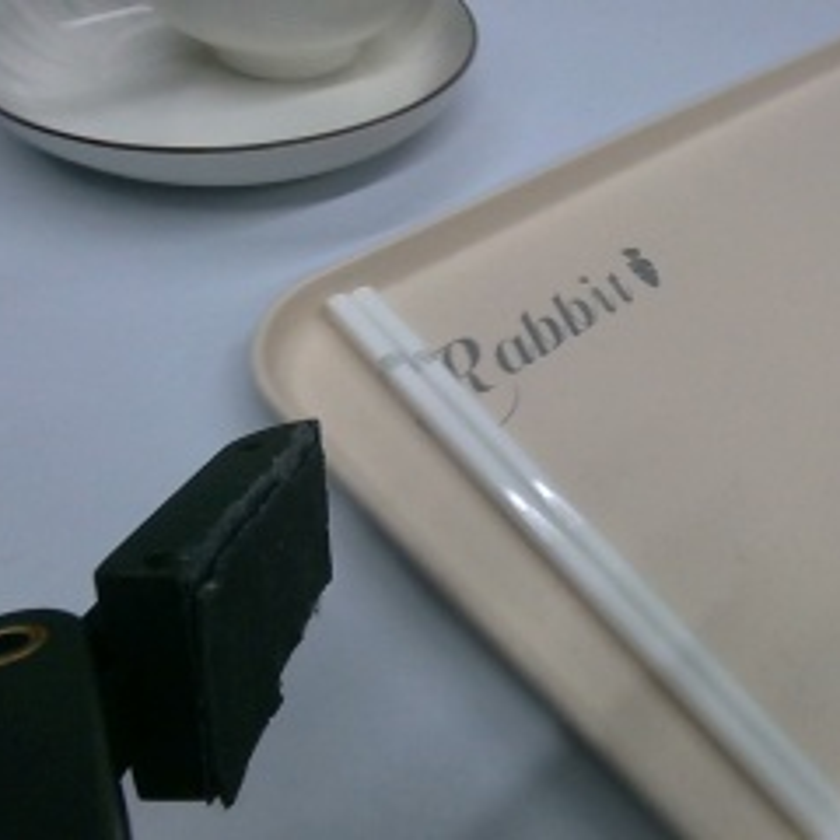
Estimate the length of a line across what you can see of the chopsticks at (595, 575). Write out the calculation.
True size: about 1.4 cm
Endpoints: (577, 592), (619, 554)
Size in pixels = sqrt((619 - 577)^2 + (592 - 554)^2) = 57 px
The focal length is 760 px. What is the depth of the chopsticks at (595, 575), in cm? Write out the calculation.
Depth = focal length * true size / size in pixels = 760 * 1.4 / 57 = 18.7 cm
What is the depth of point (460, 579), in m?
0.170
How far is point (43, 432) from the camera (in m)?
0.195
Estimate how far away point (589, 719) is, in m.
0.151
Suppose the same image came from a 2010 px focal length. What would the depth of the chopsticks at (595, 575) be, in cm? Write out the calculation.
Depth = focal length * true size / size in pixels = 2010 * 1.4 / 57 = 49.4 cm
